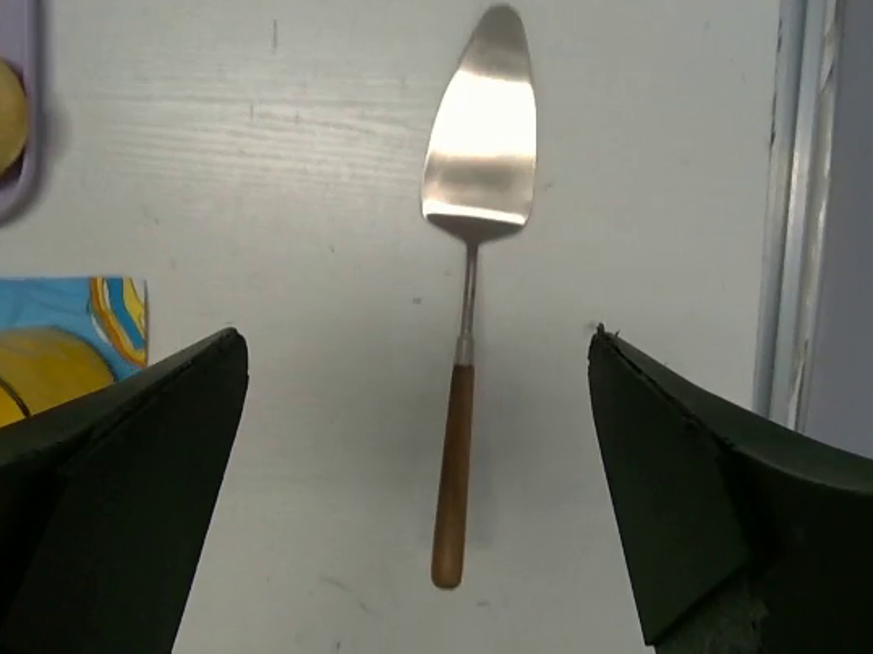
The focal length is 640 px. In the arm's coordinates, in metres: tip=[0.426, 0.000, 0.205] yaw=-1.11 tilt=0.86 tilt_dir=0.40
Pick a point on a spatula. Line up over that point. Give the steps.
Spatula: pixel (476, 151)
Spot straight below the gripper: (406, 297)
Gap right in the picture: about 0.036 m
Gap up in the picture: about 0.078 m
Picture right, in the arm's axes = (cos(yaw), sin(yaw)) = (cos(-1.11), sin(-1.11)) = (0.445, -0.896)
Picture up, in the arm's axes = (-sin(yaw), cos(yaw)) = (0.896, 0.445)
Move = gap right * picture right + gap up * picture up = 0.036 * (0.445, -0.896) + 0.078 * (0.896, 0.445) = (0.086, 0.002) m
New position = tip + move = (0.426, 0.000) + (0.086, 0.002) = (0.512, 0.002) m
Distance to move = sqrt(0.086^2 + 0.002^2) = 0.086 m
Lined up to begin with (within 0.02 m)? 0.086 >= 0.02, so no
